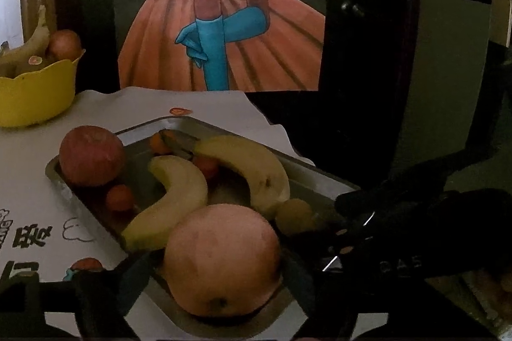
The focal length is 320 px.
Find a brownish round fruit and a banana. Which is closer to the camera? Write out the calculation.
Brownish round fruit: pixel (220, 268), depth ≈ 13.6 cm
Banana: pixel (241, 155), depth ≈ 30.2 cm
Depths: 13.6 < 30.2
Answer: brownish round fruit
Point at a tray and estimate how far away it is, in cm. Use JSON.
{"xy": [312, 185], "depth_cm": 29.7}
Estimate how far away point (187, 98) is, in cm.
56.3
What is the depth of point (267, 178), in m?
0.267
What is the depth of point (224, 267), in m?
0.136
